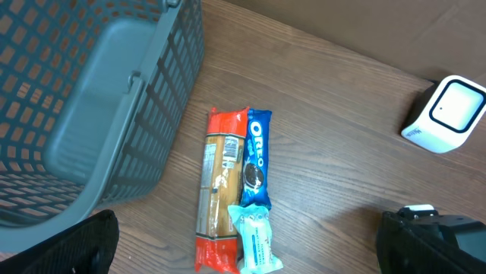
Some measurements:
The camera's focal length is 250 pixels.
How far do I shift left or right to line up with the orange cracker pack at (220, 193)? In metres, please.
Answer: 0.040 metres left, roughly.
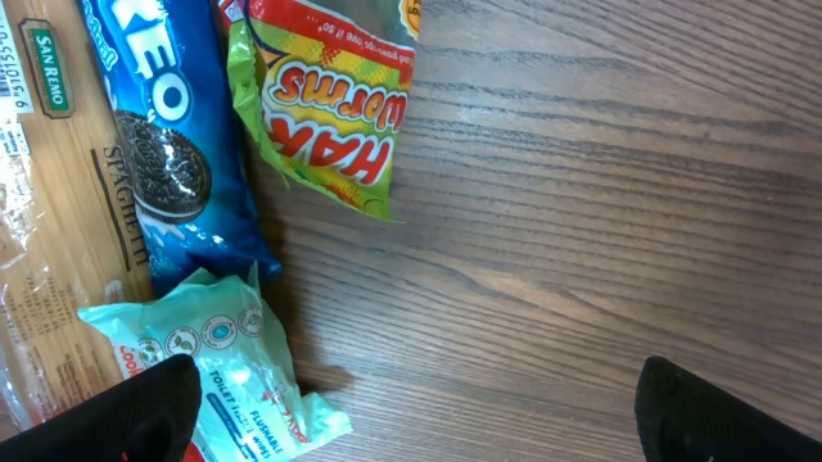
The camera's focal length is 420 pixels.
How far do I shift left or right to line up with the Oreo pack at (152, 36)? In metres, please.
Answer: 0.096 metres left, roughly.
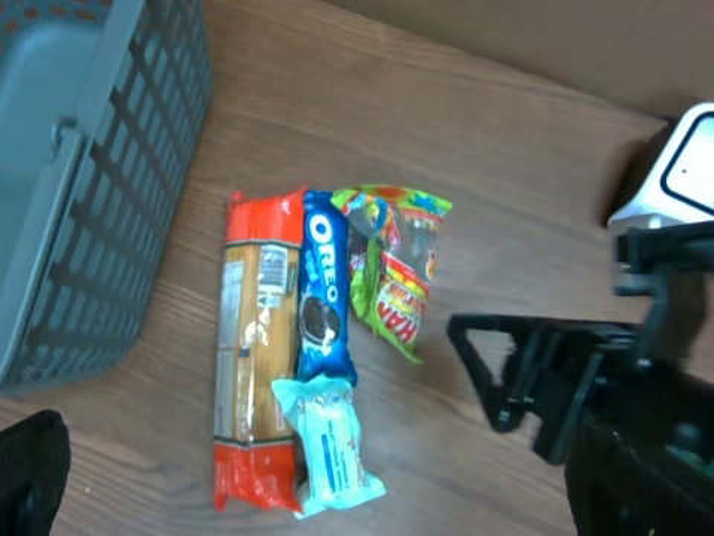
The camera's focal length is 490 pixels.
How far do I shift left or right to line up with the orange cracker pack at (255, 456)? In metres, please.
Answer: 0.047 metres left, roughly.
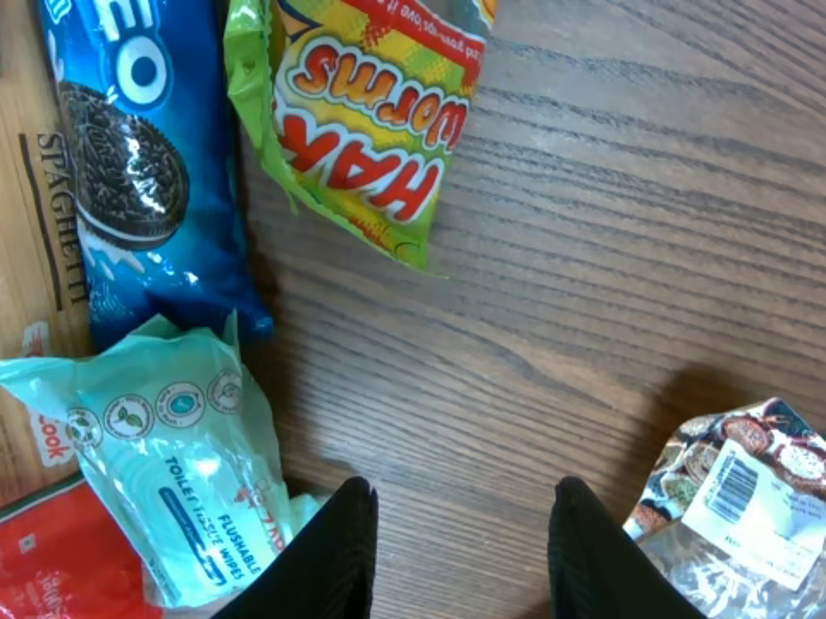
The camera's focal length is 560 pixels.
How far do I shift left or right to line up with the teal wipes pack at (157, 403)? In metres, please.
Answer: 0.091 metres left, roughly.
